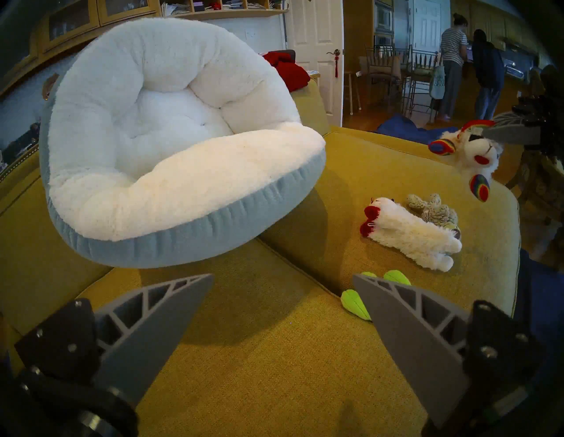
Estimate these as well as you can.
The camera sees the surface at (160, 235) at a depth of 19.9 cm.
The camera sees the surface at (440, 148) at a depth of 24.1 cm.
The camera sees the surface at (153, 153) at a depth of 39.5 cm.
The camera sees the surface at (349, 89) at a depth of 288.8 cm.
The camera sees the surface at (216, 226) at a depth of 22.9 cm.
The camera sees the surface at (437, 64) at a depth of 222.9 cm.
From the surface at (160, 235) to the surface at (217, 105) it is 42.3 cm.
